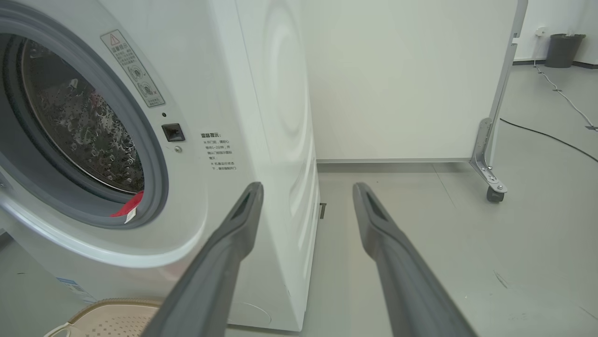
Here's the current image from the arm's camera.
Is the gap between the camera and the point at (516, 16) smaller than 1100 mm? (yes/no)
yes
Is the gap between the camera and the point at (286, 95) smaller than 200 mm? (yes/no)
no
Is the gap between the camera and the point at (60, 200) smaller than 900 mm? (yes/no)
yes
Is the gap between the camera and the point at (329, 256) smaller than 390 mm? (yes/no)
no
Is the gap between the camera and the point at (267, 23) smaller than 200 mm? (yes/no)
no
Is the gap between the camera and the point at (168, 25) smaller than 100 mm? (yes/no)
no
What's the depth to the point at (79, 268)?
490 mm
